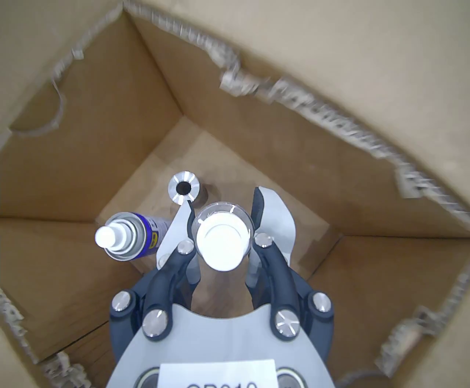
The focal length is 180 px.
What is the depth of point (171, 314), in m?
0.07
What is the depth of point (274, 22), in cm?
10.3
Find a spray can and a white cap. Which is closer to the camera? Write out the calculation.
Spray can: at (127, 236), depth ~ 15.7 cm
White cap: at (222, 239), depth ~ 8.6 cm
Compare the depths: 8.6 < 15.7
Closer to the camera: white cap
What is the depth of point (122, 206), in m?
0.26
